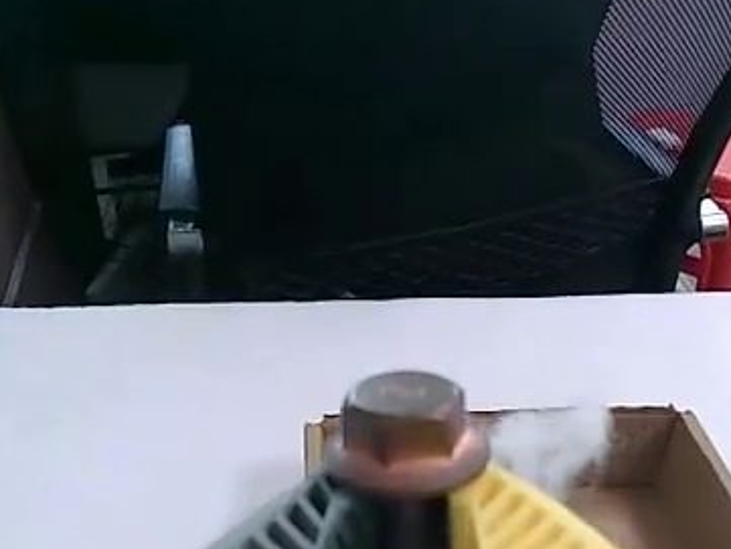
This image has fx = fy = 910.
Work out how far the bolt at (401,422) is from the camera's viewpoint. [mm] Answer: ~115 mm
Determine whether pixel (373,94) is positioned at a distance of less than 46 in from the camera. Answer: yes
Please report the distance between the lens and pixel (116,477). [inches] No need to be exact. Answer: ~15 in
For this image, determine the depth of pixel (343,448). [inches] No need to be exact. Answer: ~5 in
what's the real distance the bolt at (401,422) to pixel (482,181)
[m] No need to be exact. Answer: ~0.64 m
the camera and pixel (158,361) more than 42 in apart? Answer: no
